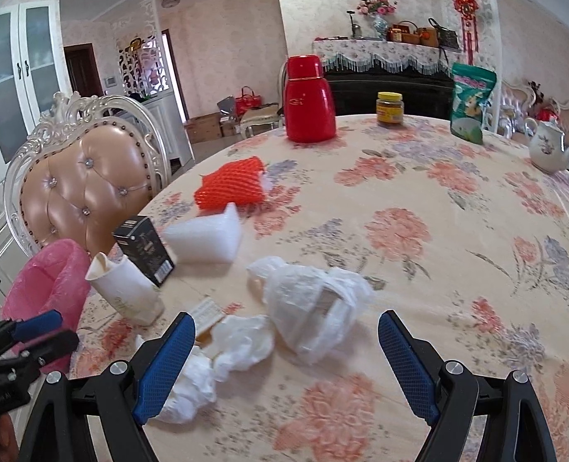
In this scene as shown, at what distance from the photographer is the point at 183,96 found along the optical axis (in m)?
3.566

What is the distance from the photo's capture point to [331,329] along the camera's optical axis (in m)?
0.178

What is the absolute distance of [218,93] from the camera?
356.6 centimetres

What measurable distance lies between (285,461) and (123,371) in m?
0.146

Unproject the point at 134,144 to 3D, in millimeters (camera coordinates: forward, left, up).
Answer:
(558, 389, 232)

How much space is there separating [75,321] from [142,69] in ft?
11.552

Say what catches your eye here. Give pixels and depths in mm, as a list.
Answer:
- floral tablecloth (431,240): 294 mm

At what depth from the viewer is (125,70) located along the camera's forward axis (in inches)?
95.84

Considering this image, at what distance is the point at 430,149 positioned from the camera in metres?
0.544

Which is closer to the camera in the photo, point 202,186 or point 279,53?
point 202,186

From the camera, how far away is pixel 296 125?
625 millimetres

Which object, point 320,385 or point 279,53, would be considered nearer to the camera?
point 320,385

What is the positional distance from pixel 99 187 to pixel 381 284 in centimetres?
66.2

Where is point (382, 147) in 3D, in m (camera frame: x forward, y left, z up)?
(0.568, -0.235, 0.206)

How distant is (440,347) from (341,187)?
0.309 m

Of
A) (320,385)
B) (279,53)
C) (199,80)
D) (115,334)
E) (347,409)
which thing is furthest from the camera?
(199,80)

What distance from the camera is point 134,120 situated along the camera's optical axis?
0.554 metres

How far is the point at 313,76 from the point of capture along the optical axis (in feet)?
1.819
